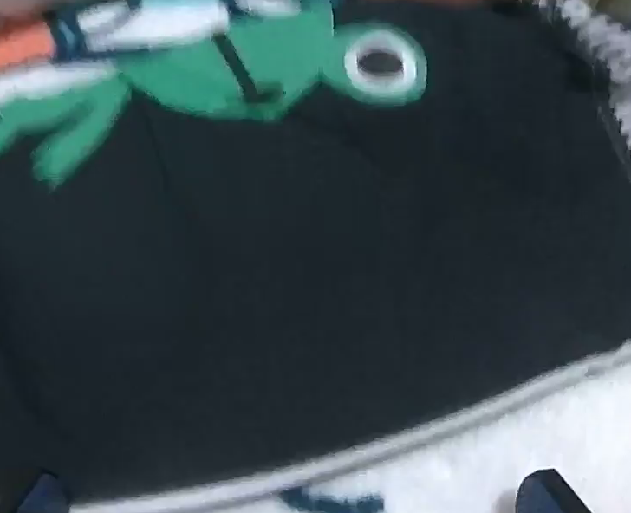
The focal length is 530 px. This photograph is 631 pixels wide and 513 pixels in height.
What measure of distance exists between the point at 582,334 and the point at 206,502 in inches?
4.43

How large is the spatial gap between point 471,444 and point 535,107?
0.397 feet

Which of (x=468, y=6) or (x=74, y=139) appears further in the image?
(x=468, y=6)

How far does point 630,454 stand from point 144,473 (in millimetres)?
131

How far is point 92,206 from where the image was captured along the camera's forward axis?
143mm

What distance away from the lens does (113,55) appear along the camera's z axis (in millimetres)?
232

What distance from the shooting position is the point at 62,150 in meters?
0.151

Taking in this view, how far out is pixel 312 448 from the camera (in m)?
0.117

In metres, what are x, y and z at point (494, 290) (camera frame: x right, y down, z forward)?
(0.050, 0.009, 0.144)

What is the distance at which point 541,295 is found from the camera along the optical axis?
5.70 inches

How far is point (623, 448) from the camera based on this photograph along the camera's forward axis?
0.127m

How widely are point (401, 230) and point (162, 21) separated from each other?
183 millimetres

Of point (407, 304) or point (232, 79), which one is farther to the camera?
point (232, 79)

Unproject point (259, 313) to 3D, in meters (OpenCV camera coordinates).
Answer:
(-0.014, 0.014, 0.133)

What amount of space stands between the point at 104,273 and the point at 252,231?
41 mm

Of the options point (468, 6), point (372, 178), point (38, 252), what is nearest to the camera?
point (38, 252)

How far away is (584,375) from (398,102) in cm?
10.2

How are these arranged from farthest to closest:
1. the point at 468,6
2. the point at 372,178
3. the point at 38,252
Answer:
1. the point at 468,6
2. the point at 372,178
3. the point at 38,252

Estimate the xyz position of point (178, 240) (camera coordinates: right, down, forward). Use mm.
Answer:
(-36, -5, 140)

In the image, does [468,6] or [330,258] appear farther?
[468,6]

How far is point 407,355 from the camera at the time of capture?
13.2 centimetres

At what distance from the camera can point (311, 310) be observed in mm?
135

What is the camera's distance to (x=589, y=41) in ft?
0.621
